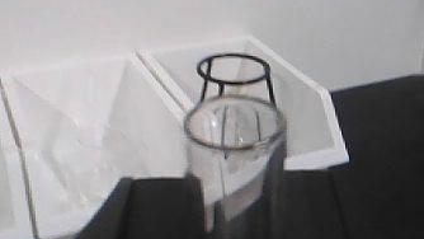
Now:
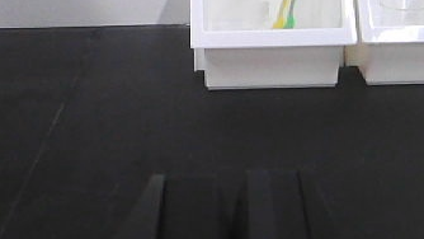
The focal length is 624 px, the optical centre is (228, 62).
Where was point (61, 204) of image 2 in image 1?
out of view
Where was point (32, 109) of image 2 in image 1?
out of view
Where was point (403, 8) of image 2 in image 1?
[97, 137]
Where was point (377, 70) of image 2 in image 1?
out of view
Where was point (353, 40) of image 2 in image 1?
out of view
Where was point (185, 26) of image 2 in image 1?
out of view
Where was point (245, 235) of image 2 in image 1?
on the gripper
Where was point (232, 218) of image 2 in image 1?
on the gripper
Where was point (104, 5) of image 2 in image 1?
out of view
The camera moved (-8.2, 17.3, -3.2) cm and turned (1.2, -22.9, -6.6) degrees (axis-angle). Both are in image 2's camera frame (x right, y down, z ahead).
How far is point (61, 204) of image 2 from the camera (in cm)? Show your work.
Match in image 1: out of view, so can't triangulate
Depth by eye ≈ 44.6 cm
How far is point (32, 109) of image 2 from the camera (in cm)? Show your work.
Match in image 1: out of view, so can't triangulate
Depth by eye ≈ 58.5 cm
